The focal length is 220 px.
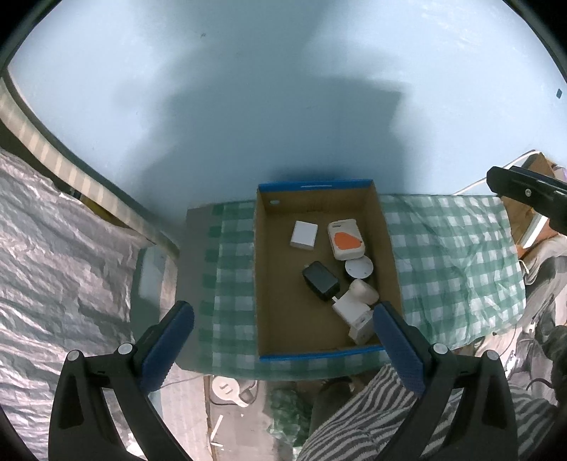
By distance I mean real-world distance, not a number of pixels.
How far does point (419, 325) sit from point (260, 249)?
0.37 metres

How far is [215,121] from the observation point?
12.50 inches

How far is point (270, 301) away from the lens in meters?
0.42

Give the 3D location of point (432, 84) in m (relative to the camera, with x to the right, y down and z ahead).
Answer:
(0.246, -0.250, 0.227)

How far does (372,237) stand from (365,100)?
264mm

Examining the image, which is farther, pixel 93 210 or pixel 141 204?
pixel 141 204

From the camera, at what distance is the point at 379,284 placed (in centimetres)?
39.0

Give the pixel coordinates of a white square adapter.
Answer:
(304, 235)

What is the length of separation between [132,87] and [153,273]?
61.9 centimetres

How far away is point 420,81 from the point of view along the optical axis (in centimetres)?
22.9

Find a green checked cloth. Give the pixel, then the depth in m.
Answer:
(454,262), 0.417 m

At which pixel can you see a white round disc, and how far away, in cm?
(359,268), 40.4 cm

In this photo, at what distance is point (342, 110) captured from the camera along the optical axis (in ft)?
1.00

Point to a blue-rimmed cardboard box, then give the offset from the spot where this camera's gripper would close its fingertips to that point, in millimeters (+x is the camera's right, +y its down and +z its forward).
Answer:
(321,186), offset (77, -134, 285)

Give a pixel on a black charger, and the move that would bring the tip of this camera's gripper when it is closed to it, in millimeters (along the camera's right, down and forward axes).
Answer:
[321,280], offset (71, 42, 254)

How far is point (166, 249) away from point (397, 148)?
2.077 ft

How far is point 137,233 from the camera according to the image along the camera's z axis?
18.98 inches

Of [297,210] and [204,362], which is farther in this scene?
[297,210]

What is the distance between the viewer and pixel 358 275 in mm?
396

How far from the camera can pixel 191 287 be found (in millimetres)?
448

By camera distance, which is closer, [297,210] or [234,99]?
[234,99]

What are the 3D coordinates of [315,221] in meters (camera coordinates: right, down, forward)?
(0.075, -0.035, 0.489)
